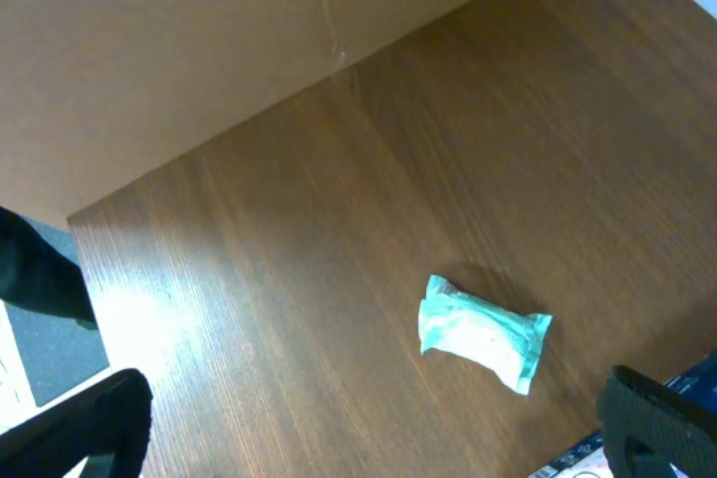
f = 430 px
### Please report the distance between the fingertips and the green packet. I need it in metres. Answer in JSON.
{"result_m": 0.306}

